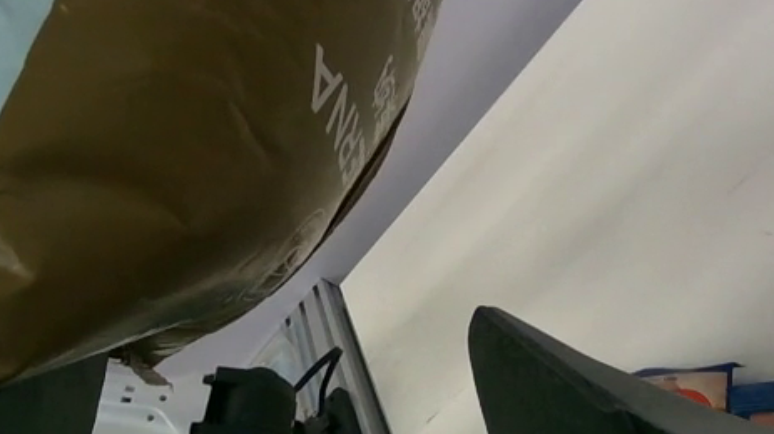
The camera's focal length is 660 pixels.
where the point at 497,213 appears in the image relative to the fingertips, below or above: Above.
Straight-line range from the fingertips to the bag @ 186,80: 7.7 cm.
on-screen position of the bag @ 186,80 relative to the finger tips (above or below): Above.
